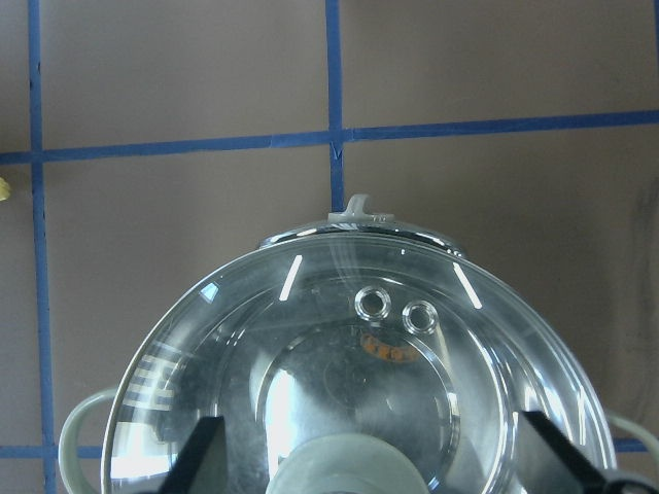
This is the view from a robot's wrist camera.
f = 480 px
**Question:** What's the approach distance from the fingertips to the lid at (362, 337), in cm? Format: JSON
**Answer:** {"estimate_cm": 11.2}

